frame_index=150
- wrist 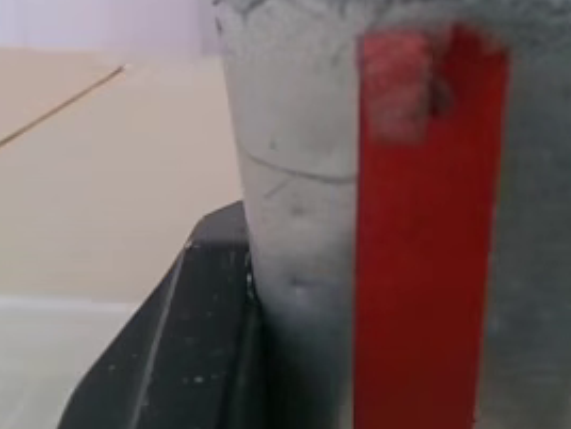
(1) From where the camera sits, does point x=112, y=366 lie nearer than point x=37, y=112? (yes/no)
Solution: yes
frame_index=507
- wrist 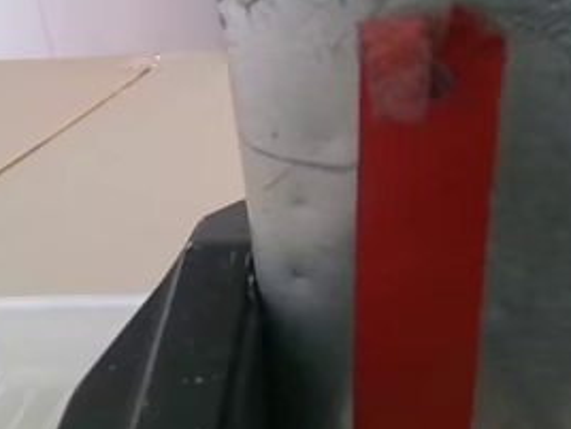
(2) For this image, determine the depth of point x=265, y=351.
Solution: 8 centimetres
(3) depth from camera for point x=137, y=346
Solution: 7 centimetres
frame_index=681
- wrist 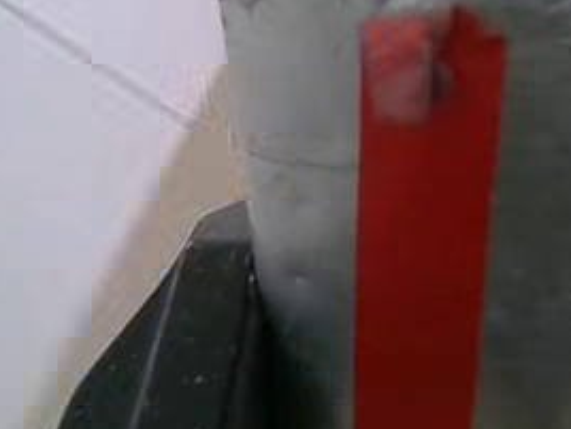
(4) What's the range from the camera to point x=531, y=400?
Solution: 6 centimetres
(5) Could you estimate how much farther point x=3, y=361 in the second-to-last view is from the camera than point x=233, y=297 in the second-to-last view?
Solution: 22 centimetres
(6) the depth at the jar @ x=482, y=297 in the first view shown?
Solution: 6 centimetres
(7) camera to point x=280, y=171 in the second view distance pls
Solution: 7 centimetres
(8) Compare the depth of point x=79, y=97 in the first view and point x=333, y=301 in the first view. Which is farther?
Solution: point x=79, y=97 in the first view
